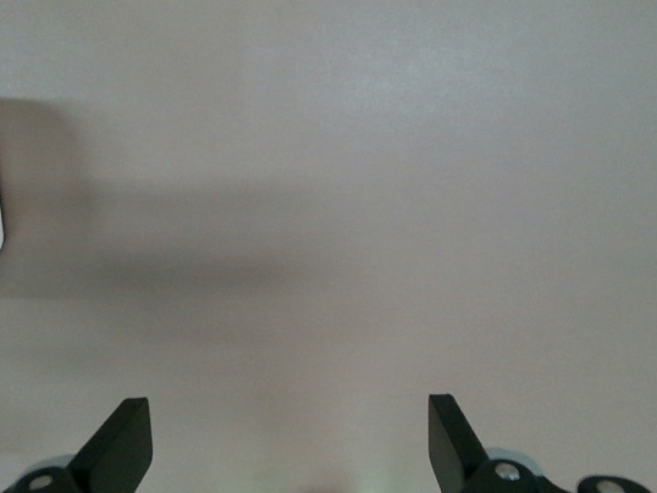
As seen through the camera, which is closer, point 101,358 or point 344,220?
point 344,220

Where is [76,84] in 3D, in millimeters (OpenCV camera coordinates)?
(-304, -195, 556)

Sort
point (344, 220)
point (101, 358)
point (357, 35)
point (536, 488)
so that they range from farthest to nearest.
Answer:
1. point (101, 358)
2. point (344, 220)
3. point (357, 35)
4. point (536, 488)

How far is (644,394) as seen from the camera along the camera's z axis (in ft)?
2.17

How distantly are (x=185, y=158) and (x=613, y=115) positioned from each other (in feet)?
1.72

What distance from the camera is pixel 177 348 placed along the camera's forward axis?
0.64 m

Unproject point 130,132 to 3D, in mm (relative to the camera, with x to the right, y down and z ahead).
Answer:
(-244, -140, 571)

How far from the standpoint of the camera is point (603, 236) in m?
0.60

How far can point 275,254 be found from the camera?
2.002 feet

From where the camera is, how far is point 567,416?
67.0 centimetres

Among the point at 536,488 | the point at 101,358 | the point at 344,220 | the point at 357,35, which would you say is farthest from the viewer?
the point at 101,358

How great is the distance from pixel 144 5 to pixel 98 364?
470mm

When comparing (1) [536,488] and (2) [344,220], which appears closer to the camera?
(1) [536,488]

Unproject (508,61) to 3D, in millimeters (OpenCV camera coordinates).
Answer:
(212, -218, 549)

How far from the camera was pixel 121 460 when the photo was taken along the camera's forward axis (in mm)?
129

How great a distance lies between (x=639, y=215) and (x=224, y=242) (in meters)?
0.53

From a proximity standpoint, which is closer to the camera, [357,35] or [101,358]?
[357,35]

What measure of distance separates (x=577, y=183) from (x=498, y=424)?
34.7 cm

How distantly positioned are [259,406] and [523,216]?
438mm

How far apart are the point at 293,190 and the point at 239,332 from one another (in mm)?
206

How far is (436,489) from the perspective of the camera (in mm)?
703

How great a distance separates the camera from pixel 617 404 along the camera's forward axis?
665 millimetres

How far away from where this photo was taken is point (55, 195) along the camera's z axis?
0.59 metres
